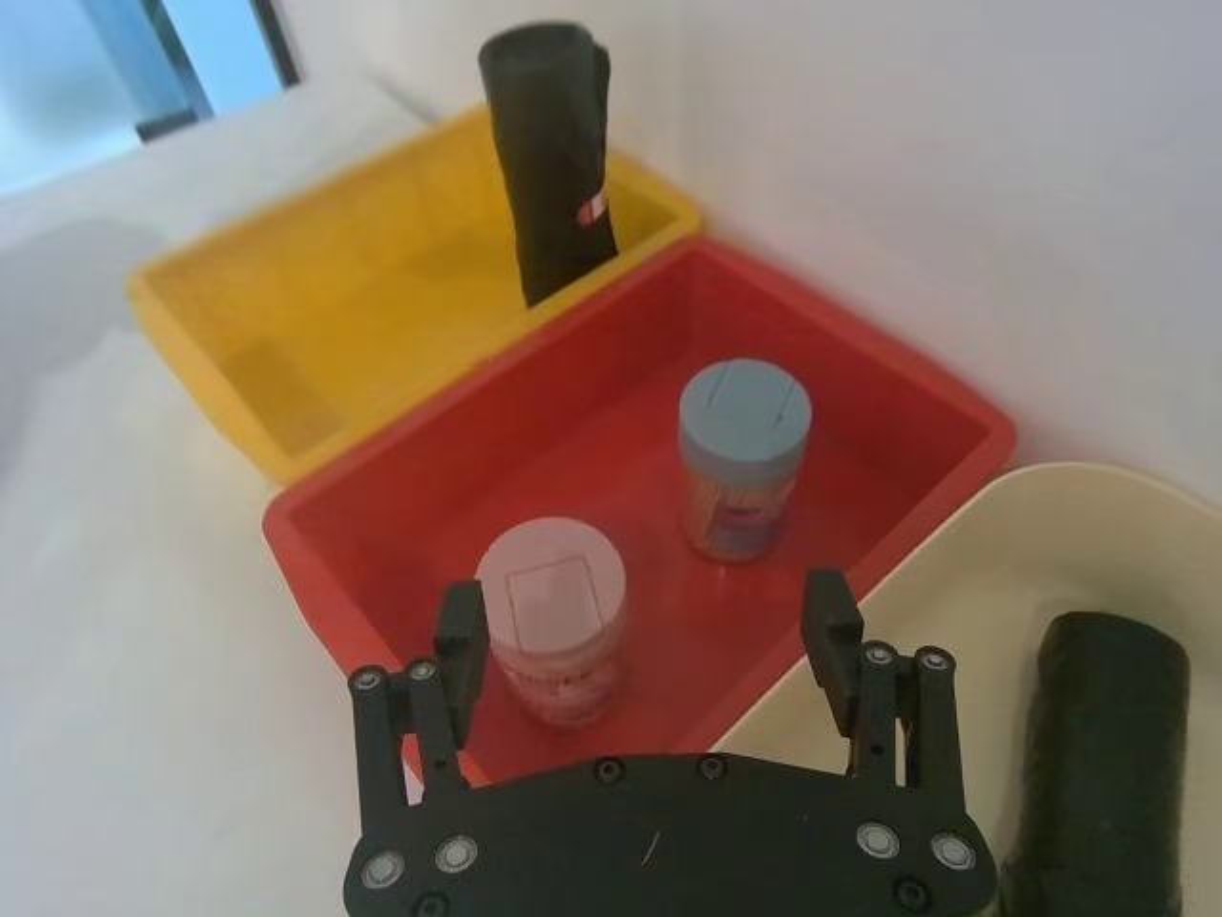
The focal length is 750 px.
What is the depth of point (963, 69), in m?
0.255
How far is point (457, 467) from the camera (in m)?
0.330
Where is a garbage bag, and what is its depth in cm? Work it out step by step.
Pixel: (548, 161)
Opposite edges: (502, 170), (605, 151)
Span in pixels = sqrt((605 - 502)^2 + (170 - 151)^2) = 105 px
Actual span ≈ 4.5 cm
Depth = focal length * actual span / span in pixels = 750 * 4.5 / 105 = 32.1 cm
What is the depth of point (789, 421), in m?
0.272
